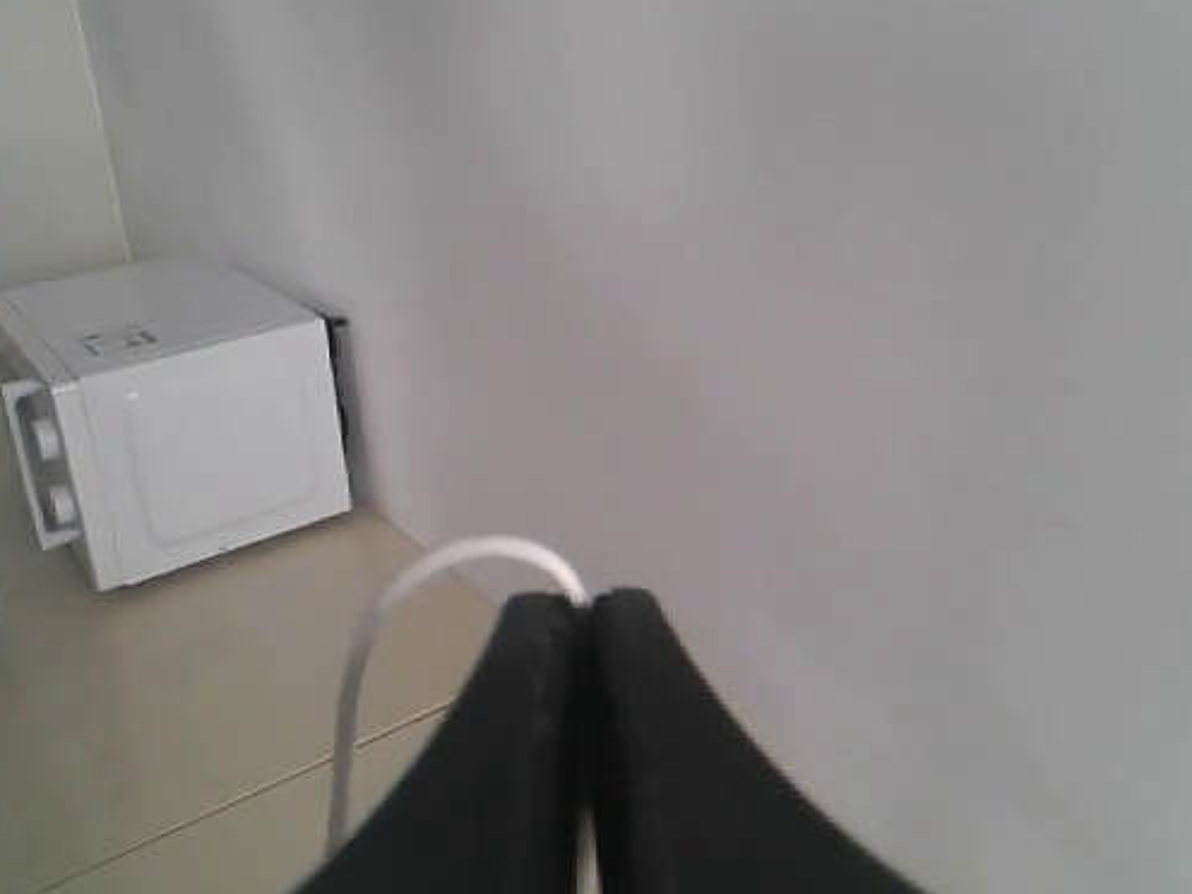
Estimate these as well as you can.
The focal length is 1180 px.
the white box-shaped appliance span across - 0.35 m.
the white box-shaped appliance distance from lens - 1.26 m.
